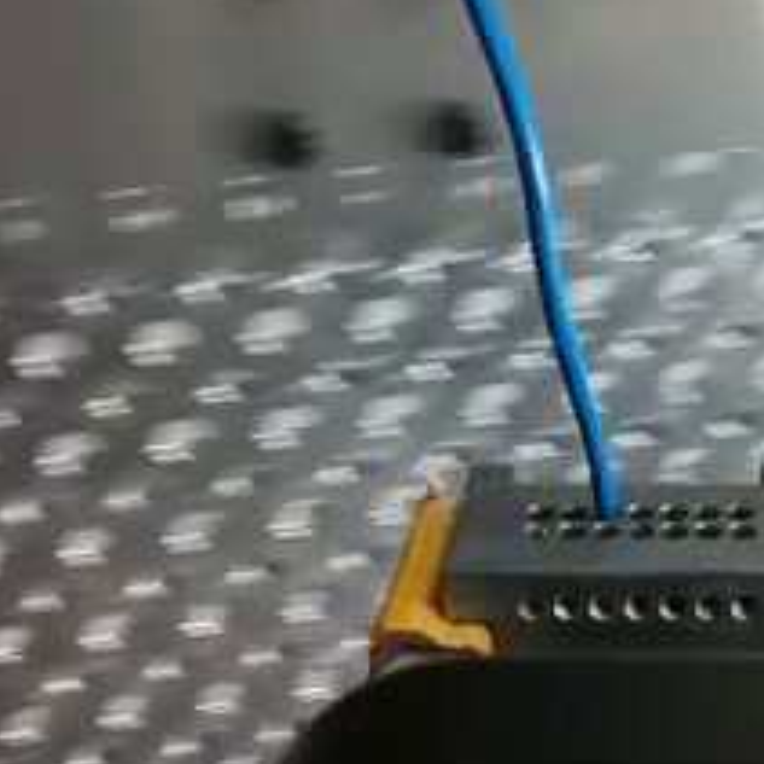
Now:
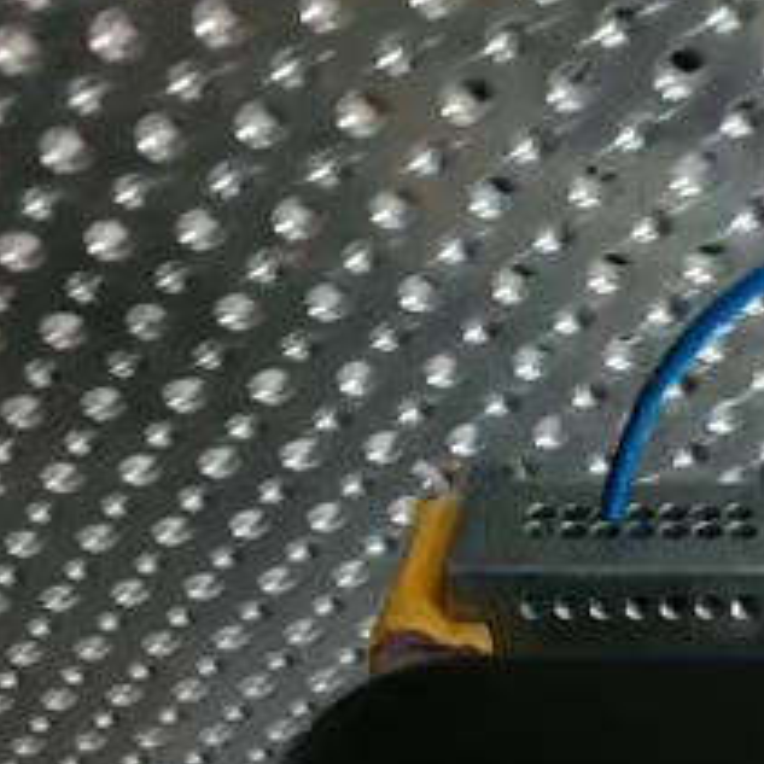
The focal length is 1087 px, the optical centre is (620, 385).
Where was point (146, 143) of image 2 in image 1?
out of view
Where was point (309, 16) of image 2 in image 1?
out of view
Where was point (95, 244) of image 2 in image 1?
out of view
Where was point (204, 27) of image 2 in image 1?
out of view
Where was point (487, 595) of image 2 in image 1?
moved
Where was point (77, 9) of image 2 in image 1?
out of view
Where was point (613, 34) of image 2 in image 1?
out of view
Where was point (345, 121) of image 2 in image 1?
out of view
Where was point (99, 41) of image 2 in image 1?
out of view
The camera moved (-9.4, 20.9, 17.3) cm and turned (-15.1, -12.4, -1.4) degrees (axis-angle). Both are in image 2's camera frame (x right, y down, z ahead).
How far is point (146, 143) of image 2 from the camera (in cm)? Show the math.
Same point in image 1: out of view, so can't triangulate
Depth ≈ 21.1 cm
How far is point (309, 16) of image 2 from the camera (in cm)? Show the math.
Same point in image 1: out of view, so can't triangulate
Depth ≈ 19.5 cm
